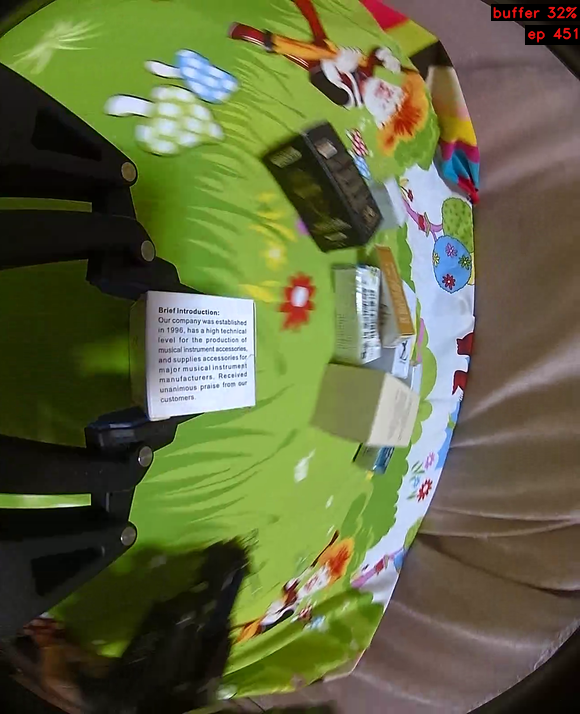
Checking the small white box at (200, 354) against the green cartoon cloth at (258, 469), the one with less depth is the small white box.
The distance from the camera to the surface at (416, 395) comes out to 21.8 centimetres.
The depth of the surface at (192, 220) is 12.2 centimetres.
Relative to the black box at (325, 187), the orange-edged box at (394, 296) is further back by 5.6 centimetres.
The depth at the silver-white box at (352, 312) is 19.1 centimetres.
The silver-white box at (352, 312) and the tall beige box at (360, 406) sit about 6.7 centimetres from each other.
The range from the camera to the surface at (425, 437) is 37.5 centimetres.
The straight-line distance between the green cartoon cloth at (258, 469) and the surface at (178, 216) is 15.5 centimetres.
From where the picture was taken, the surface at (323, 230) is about 16.6 centimetres away.
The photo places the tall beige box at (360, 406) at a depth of 17.3 centimetres.
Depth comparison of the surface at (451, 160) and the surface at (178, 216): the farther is the surface at (451, 160).
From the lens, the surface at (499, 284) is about 32.0 centimetres away.
